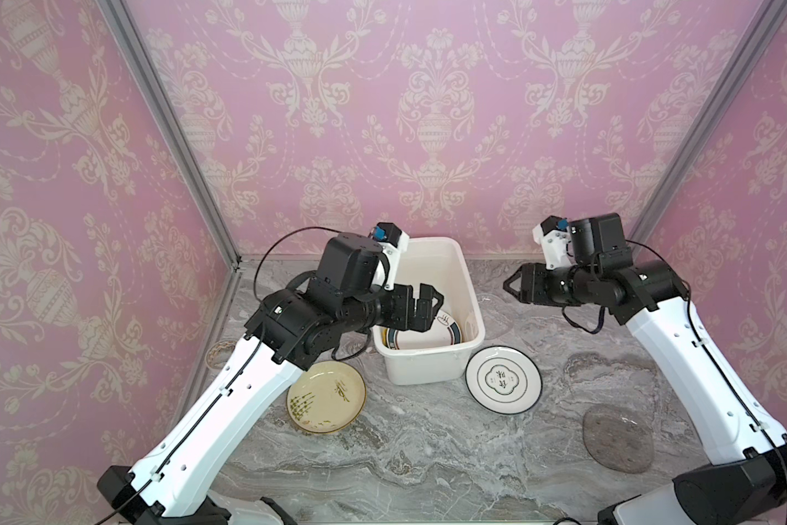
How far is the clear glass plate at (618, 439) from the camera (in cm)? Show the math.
Actual span ≈ 15.0 cm
Edges: (583, 439), (654, 439)
Span in the image = 654 − 583 = 71 px
Focal length ≈ 410 px
Distance from the camera = focal length × actual span / span in the image = 410 × 15.0 / 71 = 86.6 cm
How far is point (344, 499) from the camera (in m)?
0.82
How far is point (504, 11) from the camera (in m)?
0.78
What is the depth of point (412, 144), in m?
0.99
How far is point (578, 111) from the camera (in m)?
0.93
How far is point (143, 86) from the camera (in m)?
0.85
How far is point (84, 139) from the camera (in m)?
0.71
